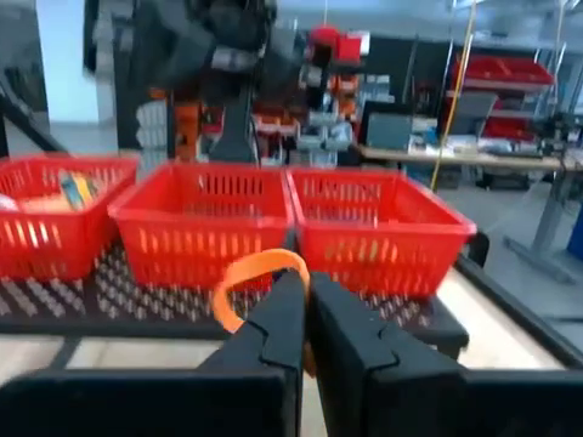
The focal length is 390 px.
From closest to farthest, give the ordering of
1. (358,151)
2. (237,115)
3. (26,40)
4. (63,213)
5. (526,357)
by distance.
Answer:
(63,213) → (526,357) → (237,115) → (358,151) → (26,40)

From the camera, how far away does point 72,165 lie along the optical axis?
14.13 inches

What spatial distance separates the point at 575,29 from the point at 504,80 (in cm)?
106.2

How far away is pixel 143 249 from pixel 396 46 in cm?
485.4

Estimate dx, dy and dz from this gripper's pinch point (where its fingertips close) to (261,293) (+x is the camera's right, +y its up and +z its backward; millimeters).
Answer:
(-23, -32, -155)

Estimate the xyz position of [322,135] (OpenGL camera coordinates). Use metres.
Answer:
(0.168, 0.460, -2.180)

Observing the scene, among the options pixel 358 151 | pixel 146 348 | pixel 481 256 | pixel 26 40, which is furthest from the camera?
pixel 26 40

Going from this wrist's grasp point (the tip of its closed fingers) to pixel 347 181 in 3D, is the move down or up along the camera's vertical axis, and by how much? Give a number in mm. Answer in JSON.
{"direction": "up", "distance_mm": 55}

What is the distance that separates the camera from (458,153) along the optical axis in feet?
8.076

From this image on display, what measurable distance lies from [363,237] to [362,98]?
2.154 m

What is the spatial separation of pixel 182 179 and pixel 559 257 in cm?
340.8

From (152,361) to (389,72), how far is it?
471.9 cm

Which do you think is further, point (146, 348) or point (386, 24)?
point (386, 24)

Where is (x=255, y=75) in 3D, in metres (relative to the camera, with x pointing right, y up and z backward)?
(-0.028, 0.111, -0.302)

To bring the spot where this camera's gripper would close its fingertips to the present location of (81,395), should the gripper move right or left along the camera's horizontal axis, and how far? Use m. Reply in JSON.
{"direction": "left", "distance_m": 0.021}

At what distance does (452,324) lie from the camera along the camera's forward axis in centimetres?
25.3

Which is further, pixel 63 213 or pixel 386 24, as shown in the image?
pixel 386 24

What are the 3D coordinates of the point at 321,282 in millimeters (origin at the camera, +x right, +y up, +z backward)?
(7, -16, -96)

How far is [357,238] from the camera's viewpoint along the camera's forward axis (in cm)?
24.9

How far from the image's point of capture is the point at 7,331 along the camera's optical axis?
0.211m

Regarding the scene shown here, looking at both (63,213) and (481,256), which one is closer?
(63,213)

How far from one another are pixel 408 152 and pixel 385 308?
219.1 centimetres

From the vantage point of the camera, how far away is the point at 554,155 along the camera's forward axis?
256.7 cm

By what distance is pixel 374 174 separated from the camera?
38.6 cm

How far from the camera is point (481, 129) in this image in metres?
3.300

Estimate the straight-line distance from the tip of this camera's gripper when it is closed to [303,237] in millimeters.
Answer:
140

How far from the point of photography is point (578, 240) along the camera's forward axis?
304.4 cm
